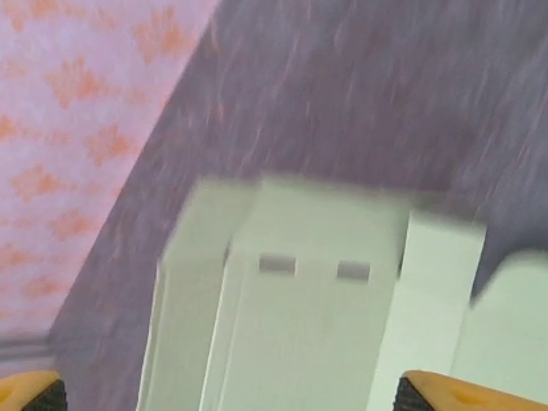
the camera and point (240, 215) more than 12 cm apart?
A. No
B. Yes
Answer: B
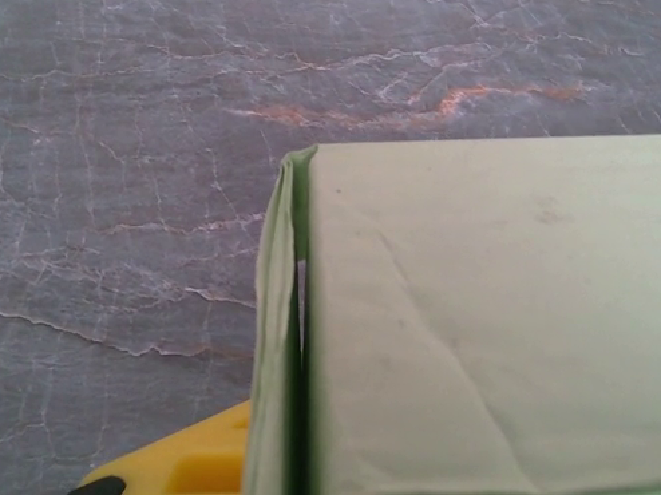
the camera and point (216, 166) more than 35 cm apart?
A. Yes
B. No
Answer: B
